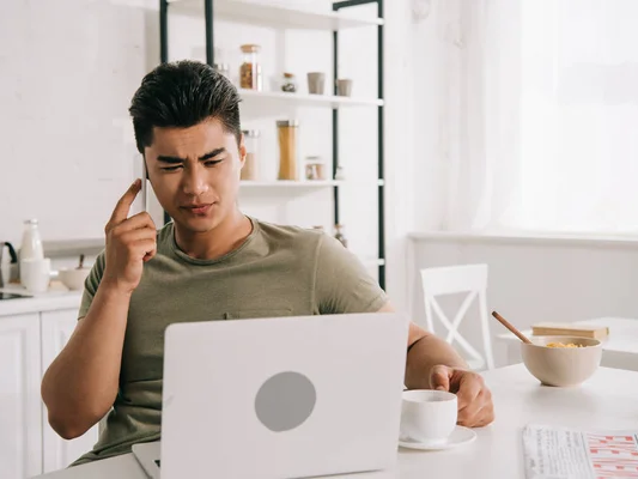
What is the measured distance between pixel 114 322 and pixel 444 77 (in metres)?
3.13

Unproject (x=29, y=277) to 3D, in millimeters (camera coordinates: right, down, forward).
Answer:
(-905, 118, 2697)

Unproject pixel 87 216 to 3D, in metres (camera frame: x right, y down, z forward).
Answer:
(-0.84, -0.08, 3.14)

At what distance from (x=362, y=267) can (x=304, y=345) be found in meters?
0.69

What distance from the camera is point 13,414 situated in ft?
8.19

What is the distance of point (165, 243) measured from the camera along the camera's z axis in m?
1.66

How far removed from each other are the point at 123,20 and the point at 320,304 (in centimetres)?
195

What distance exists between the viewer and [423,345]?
1608 mm

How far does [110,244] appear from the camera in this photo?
4.64ft

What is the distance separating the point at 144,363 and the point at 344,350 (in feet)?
1.99

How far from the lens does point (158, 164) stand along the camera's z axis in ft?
5.02

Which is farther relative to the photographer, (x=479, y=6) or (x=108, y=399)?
(x=479, y=6)

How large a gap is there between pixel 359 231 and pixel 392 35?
0.97 m

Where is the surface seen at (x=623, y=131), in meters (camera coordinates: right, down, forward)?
(1.28, -0.46, 3.66)

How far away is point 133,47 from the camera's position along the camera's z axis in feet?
10.6

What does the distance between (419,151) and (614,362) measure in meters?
2.34

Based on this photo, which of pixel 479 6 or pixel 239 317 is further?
pixel 479 6

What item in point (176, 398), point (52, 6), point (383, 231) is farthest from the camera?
point (383, 231)

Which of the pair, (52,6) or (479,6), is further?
(479,6)

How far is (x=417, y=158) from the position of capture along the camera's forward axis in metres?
4.34

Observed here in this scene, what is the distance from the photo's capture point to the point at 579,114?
380cm

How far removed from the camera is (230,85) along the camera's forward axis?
5.26 feet

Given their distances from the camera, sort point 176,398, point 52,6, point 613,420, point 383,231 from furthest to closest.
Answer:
point 383,231 > point 52,6 > point 613,420 > point 176,398
